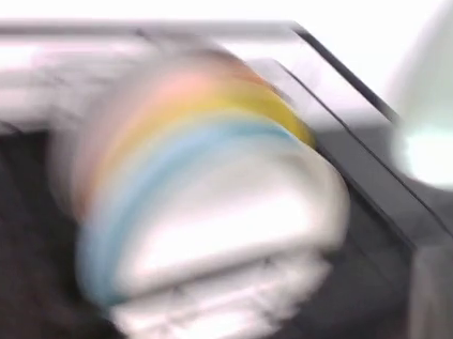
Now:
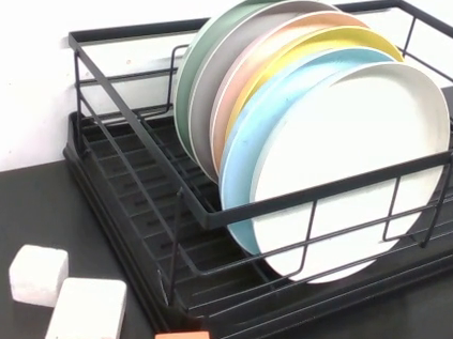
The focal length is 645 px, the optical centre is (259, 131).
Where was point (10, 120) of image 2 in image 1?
out of view
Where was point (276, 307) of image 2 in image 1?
out of view
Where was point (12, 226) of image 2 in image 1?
out of view
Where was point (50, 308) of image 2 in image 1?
out of view
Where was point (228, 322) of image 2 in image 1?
out of view
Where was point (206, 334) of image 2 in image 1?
out of view
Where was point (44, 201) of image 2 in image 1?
out of view
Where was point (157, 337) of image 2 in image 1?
out of view
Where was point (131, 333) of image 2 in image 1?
out of view
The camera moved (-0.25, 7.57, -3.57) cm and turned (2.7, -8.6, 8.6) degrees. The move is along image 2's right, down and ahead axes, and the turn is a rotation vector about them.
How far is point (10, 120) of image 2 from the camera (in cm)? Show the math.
Match in image 1: out of view, so can't triangulate
Estimated depth ≈ 63.9 cm
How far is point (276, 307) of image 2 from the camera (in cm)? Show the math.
Match in image 1: out of view, so can't triangulate
Estimated depth ≈ 50.3 cm
